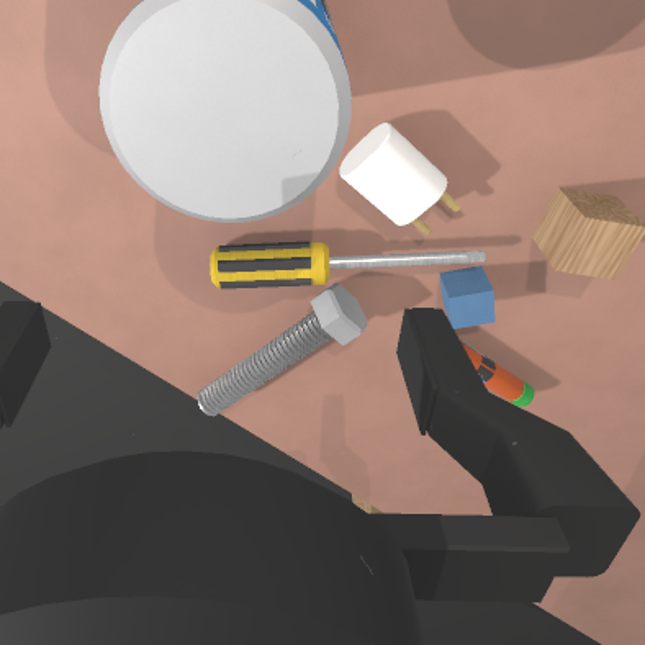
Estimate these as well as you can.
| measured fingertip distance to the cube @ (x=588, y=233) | 21 cm |
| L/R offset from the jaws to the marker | 16 cm right |
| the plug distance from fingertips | 15 cm |
